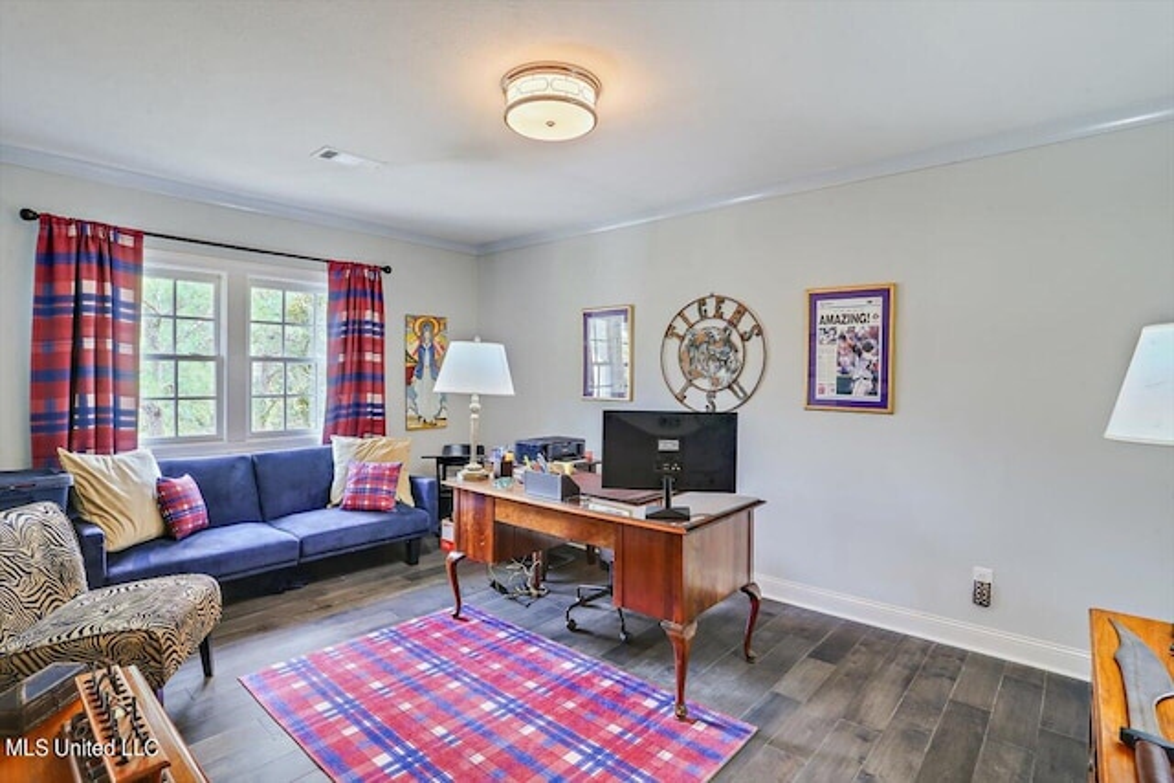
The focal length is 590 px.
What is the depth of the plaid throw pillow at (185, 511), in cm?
328.5
